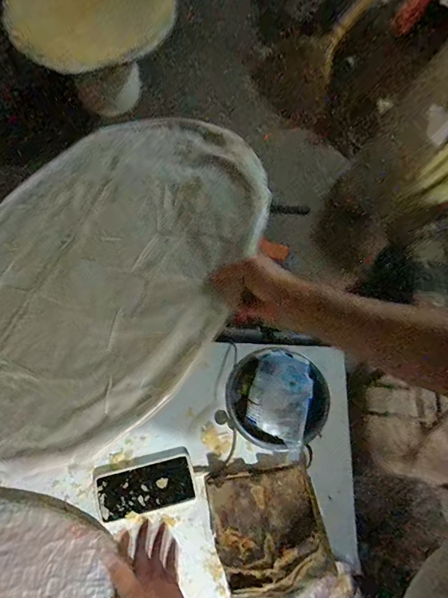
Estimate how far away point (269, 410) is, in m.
0.57
